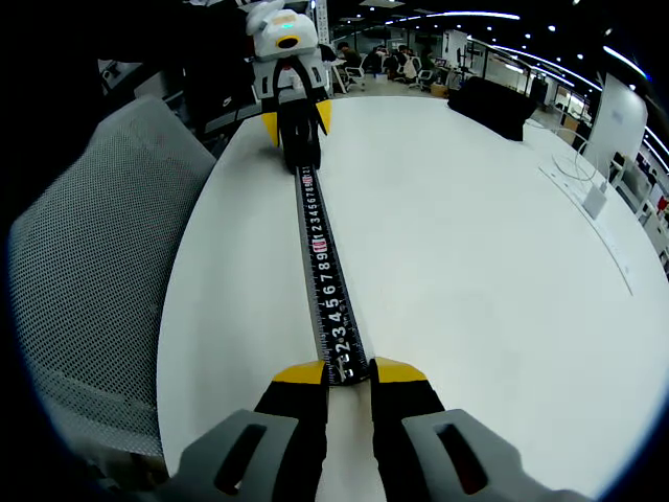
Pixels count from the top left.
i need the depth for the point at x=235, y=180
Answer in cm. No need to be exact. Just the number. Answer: 27
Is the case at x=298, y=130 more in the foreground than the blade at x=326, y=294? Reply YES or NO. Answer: NO
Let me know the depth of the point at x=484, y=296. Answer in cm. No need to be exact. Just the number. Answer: 14
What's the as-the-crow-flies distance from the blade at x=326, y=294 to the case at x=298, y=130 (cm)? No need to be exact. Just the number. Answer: 19
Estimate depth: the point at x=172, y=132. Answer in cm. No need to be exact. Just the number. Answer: 24
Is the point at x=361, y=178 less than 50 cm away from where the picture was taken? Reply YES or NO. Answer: YES
